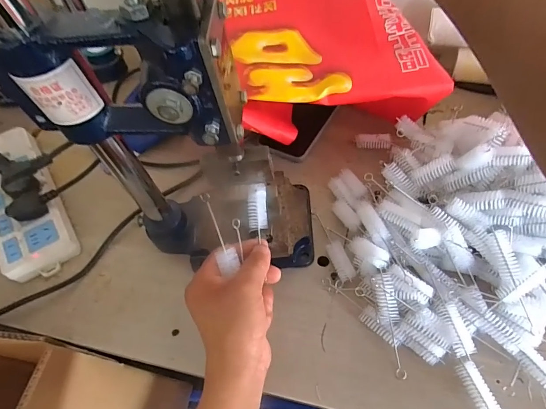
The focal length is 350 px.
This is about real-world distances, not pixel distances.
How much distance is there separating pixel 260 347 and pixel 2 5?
283 millimetres

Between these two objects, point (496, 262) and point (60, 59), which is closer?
point (60, 59)

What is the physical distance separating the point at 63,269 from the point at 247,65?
0.338m

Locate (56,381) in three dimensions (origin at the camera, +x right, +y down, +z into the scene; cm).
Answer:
(-22.2, 18.4, 38.1)

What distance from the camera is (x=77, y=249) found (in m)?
0.465

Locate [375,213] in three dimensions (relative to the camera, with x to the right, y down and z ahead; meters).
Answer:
(0.119, 0.011, 0.392)

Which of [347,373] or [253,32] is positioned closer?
[347,373]

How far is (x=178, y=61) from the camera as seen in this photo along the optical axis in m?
0.219

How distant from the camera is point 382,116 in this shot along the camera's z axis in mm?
515

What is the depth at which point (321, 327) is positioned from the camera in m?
0.378

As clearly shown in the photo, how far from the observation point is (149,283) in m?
0.437

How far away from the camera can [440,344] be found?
0.333 metres

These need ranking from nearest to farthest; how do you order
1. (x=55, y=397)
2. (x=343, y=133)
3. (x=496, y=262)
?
(x=496, y=262) < (x=55, y=397) < (x=343, y=133)

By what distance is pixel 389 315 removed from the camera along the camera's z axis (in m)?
0.350

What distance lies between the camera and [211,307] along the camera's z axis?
0.994ft

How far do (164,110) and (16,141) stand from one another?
1.391 feet

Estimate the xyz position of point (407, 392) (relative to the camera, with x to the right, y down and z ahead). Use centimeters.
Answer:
(13.8, 19.2, 33.2)

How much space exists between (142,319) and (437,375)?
1.076 feet

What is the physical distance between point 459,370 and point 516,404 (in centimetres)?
6.1

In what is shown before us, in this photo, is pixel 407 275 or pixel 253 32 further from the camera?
pixel 253 32

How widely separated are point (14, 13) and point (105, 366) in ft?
1.314

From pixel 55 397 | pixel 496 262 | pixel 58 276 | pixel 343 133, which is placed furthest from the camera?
pixel 343 133

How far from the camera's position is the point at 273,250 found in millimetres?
395
